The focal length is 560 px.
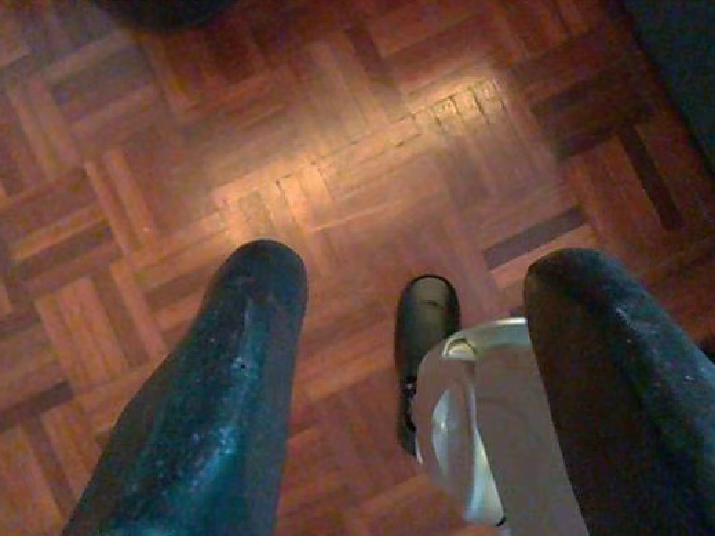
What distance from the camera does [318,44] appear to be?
649 mm

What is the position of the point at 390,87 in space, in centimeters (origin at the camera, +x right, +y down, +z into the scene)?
(3.8, -21.3, 64.3)

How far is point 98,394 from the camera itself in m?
0.678

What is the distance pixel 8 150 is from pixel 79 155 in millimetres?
91

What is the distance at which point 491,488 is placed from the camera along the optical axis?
262 millimetres

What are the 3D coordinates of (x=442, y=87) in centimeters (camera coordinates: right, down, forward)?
(9.9, -21.2, 63.8)

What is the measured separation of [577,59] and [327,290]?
39.9 cm

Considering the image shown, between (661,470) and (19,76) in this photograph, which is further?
(19,76)

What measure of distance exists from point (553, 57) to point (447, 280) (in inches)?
11.42

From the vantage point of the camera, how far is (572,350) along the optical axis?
0.284 feet

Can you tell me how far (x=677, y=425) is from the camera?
0.198 feet

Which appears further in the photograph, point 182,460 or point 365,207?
point 365,207

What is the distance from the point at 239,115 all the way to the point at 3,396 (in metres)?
0.445

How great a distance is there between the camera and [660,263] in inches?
24.42

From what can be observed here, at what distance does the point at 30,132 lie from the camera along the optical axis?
2.237 feet

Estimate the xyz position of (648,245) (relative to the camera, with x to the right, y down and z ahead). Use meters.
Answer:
(0.333, -0.025, 0.621)

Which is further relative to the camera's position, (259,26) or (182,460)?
(259,26)

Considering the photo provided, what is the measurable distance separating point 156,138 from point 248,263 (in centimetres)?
64.3

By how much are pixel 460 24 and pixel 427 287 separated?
12.32 inches

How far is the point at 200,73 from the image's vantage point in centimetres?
66.2

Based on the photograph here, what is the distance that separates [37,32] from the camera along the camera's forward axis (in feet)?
2.229
